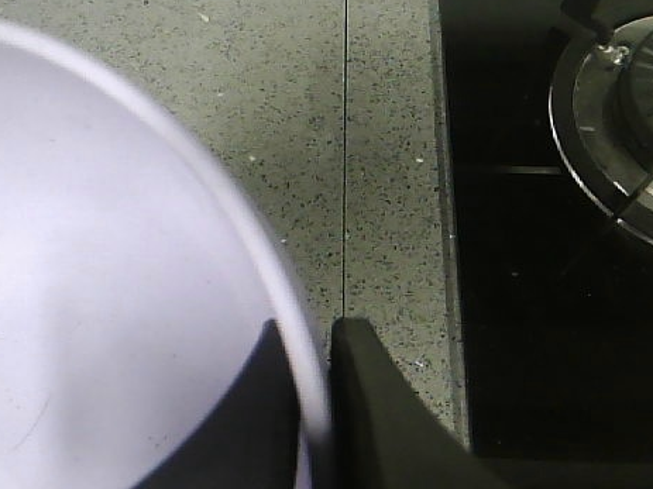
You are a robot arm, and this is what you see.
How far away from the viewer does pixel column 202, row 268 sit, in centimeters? 14.0
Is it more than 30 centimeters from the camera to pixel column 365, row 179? yes
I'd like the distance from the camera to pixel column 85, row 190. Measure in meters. 0.145
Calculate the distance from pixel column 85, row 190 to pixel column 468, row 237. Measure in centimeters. 27.0
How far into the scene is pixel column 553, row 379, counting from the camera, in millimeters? 351
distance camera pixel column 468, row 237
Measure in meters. 0.383
